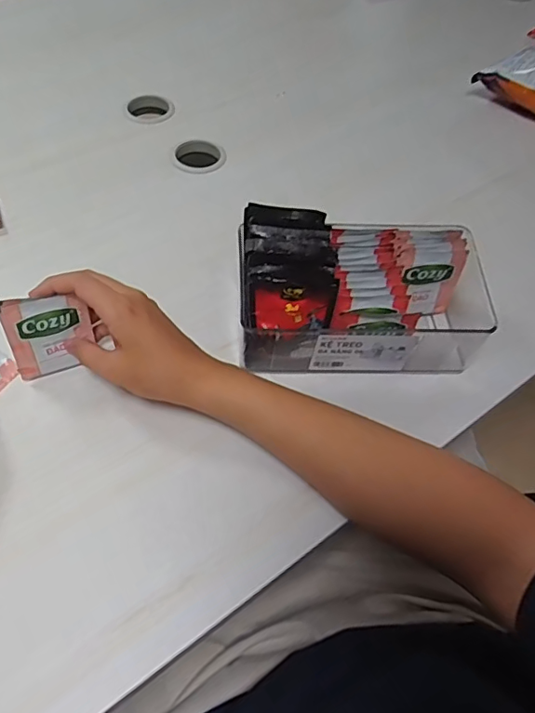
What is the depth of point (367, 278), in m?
0.419
